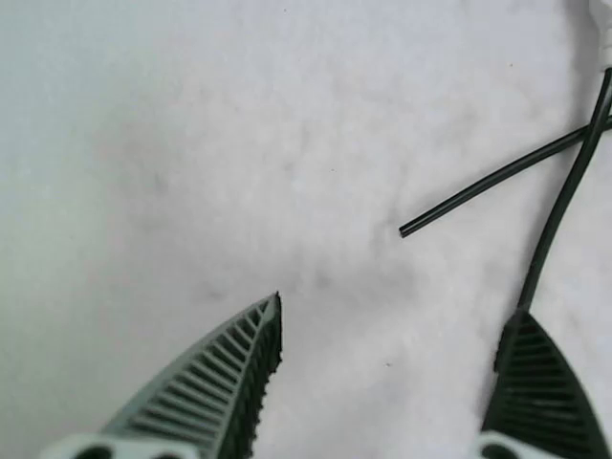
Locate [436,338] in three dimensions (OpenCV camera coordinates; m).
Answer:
(0.045, 0.036, 0.139)

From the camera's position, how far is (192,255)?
0.16m

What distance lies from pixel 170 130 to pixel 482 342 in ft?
0.42

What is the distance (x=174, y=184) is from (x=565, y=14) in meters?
0.14

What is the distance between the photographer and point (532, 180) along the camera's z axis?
0.454ft

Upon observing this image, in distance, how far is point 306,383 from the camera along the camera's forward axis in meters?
0.14

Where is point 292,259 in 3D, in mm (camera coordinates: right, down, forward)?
(-1, 12, 149)

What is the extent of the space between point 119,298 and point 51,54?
10.1cm

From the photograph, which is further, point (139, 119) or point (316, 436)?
point (139, 119)

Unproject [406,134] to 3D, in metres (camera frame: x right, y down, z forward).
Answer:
(0.037, -0.030, 0.147)

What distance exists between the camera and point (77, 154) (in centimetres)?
16.8

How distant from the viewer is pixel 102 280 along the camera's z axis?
161mm

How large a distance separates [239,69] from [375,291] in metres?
0.09

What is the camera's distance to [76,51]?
0.565ft

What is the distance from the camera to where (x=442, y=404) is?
137 millimetres

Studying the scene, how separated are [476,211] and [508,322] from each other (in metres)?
0.04

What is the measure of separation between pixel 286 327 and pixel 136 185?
76mm

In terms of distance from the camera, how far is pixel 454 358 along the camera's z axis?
138 mm

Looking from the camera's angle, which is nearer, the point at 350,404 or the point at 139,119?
the point at 350,404

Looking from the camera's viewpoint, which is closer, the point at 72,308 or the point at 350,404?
the point at 350,404

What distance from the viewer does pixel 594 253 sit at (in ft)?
0.44
